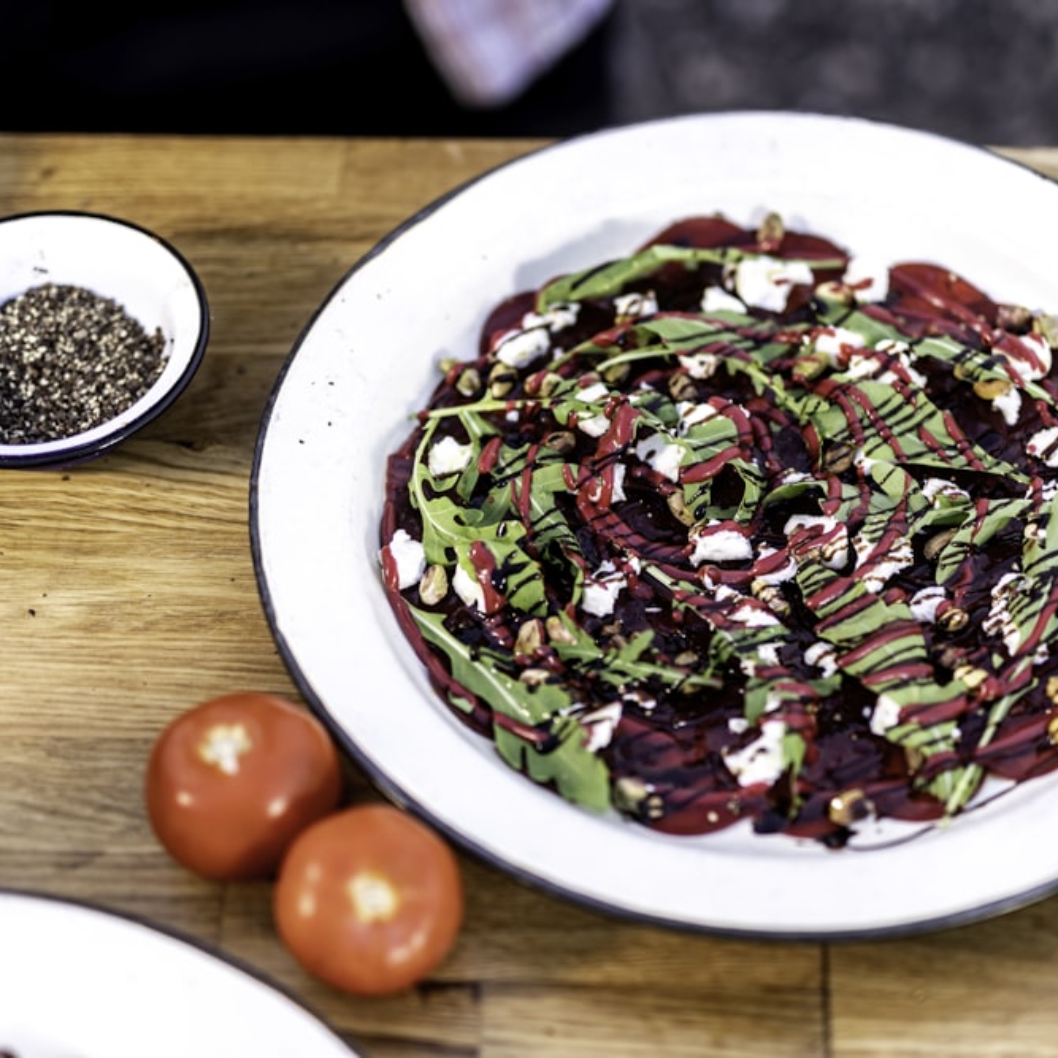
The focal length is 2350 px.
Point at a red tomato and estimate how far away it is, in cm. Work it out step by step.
Position in the image: (240, 784)
Opposite edges: (161, 839), (321, 727)
Apparent span = sqrt((321 - 161)^2 + (839 - 727)^2) = 195 px
True span ≈ 6.0 cm
Distance from the camera = focal length * true span / apparent span = 2350 * 6.0 / 195 = 72.3 cm
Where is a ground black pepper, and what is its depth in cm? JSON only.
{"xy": [51, 367], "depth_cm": 84.5}
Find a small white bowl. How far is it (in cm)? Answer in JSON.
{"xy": [0, 278], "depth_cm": 85.9}
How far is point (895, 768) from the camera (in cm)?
75.1
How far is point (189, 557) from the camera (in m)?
0.824
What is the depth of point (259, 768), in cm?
72.1
